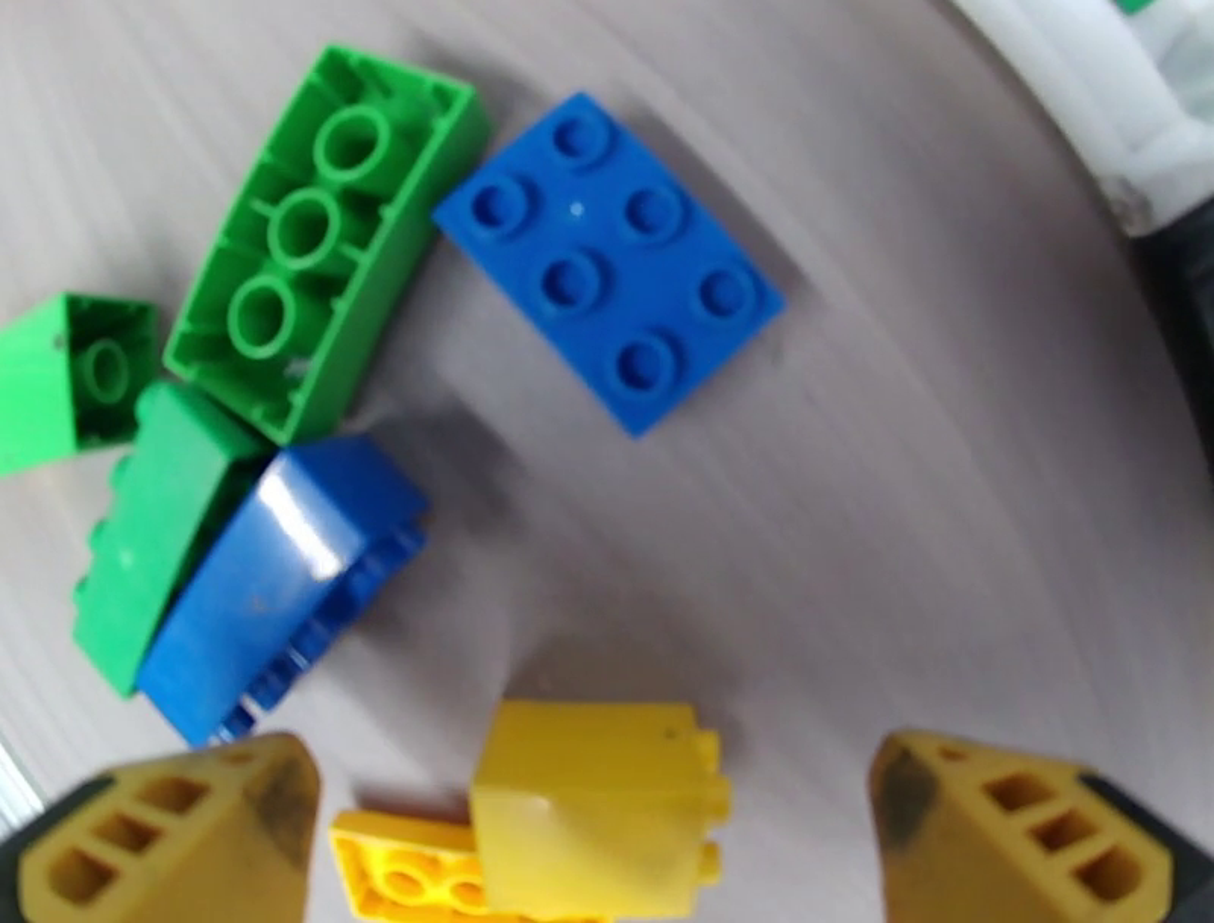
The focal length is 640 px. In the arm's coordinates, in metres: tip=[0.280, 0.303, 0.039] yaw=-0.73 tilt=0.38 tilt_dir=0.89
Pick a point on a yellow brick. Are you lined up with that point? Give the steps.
Yellow brick: pixel (584, 828)
Spot straight below the gripper: (617, 773)
Gap right in the image ≈ -0.006 m
Gap up in the image ≈ -0.010 m
Image right, in the arm's axes = (cos(yaw), sin(yaw)) = (cos(-0.73), sin(-0.73)) = (0.745, -0.667)
Image up, in the arm's axes = (-sin(yaw), cos(yaw)) = (0.667, 0.745)
Move = gap right × image right + gap up × image up = -0.006 × (0.745, -0.667) + (-0.010) × (0.667, 0.745) = (-0.011, -0.003) m
Goal = tip + move = (0.280, 0.303) + (-0.011, -0.003) = (0.269, 0.300) m
Length of the move = √((-0.011)² + (-0.003)²) = 0.011 m
Lined up (within 0.02 m)? 0.011 < 0.02, so yes
